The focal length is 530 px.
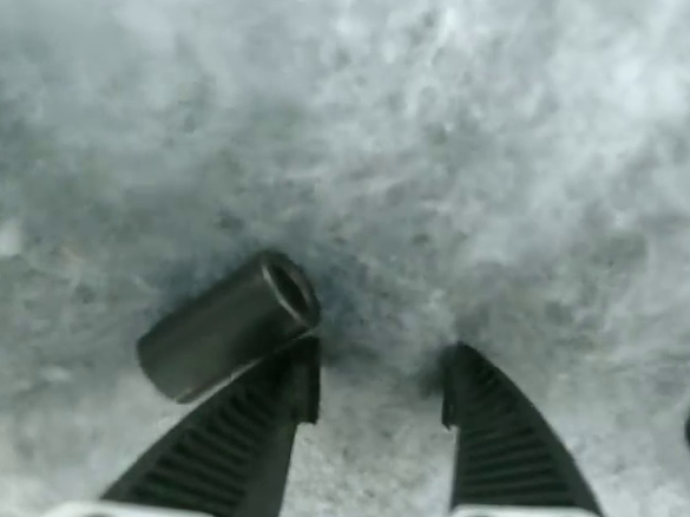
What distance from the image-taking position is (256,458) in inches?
3.59

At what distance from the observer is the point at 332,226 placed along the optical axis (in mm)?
114

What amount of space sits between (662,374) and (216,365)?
0.104 metres

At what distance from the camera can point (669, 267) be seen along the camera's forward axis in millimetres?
116

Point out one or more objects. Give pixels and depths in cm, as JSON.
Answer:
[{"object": "dark sleeve", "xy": [228, 326], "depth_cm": 11.1}]

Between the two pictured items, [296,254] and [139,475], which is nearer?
[139,475]

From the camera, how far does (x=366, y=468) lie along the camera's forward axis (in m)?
0.138

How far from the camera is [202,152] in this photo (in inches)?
4.26

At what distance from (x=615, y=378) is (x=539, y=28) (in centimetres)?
8.2

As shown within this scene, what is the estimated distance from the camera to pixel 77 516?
0.075m

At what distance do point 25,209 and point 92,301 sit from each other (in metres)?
0.024

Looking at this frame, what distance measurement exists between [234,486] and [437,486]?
0.074 meters

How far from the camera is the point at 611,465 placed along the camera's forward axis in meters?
0.136

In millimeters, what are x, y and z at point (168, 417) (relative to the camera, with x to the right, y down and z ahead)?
(-43, 39, 133)

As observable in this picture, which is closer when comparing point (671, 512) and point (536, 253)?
point (536, 253)

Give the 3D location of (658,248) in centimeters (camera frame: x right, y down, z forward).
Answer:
(6.8, -0.2, 11.4)

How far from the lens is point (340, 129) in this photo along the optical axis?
10.6cm

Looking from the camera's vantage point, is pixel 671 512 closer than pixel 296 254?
No
